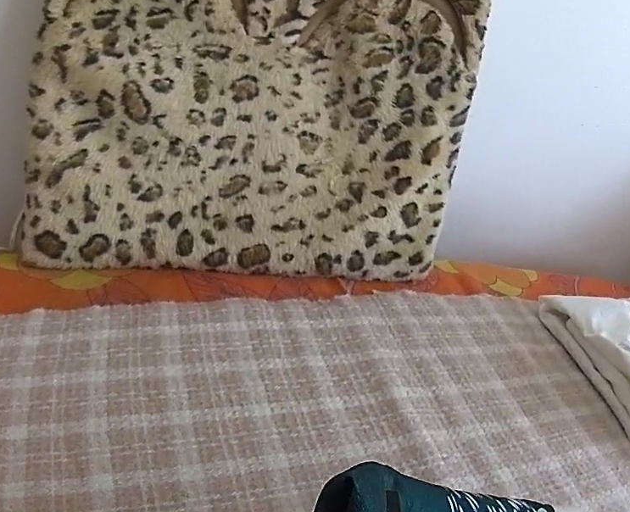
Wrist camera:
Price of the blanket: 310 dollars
> Which is closer: the leopard-print cushion at <259, 88>, pixel <10, 457>?
pixel <10, 457>
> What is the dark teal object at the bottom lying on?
The checked beige-pink cloth.
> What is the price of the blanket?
310 dollars
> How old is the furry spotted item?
The photo can't show its age.
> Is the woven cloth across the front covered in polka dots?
No, it has a plaid pattern.
